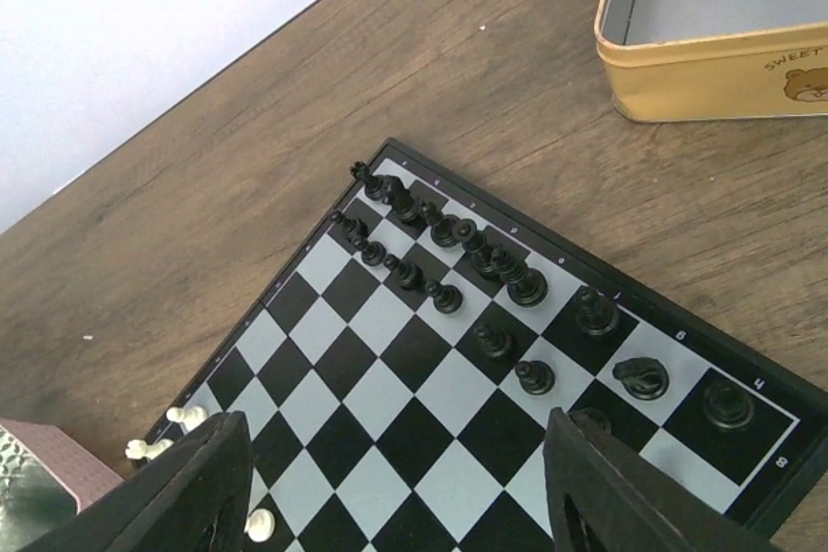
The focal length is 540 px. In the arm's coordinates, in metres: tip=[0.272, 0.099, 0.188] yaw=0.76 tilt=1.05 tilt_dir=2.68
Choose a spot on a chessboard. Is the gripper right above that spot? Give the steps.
Chessboard: at (398, 369)
Spot straight below the gripper: (604, 509)
Gap right in the image ≈ -0.089 m
Gap up in the image ≈ 0.068 m
Image right, in the arm's axes = (cos(yaw), sin(yaw)) = (cos(0.76), sin(0.76)) = (0.725, 0.689)
Image up, in the arm's axes = (-sin(yaw), cos(yaw)) = (-0.689, 0.725)
Move = gap right · image right + gap up · image up = -0.089 · (0.725, 0.689) + 0.068 · (-0.689, 0.725) = (-0.111, -0.012) m
Goal = tip + move = (0.272, 0.099) + (-0.111, -0.012) = (0.161, 0.087) m
Length of the move = √((-0.111)² + (-0.012)²) = 0.112 m
Lined up (within 0.02 m)? 0.112 ≥ 0.02, so no
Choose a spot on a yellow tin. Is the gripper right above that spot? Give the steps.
Yellow tin: at (711, 23)
Spot straight below the gripper: (604, 509)
Gap right in the image ≈ 0.102 m
Gap up in the image ≈ 0.240 m
Image right, in the arm's axes = (cos(yaw), sin(yaw)) = (cos(0.76), sin(0.76)) = (0.725, 0.689)
Image up, in the arm's axes = (-sin(yaw), cos(yaw)) = (-0.689, 0.725)
Move = gap right · image right + gap up · image up = 0.102 · (0.725, 0.689) + 0.240 · (-0.689, 0.725) = (-0.091, 0.244) m
Goal = tip + move = (0.272, 0.099) + (-0.091, 0.244) = (0.181, 0.343) m
Length of the move = √((-0.091)² + 0.244²) = 0.260 m
Lined up (within 0.02 m)? 0.260 ≥ 0.02, so no
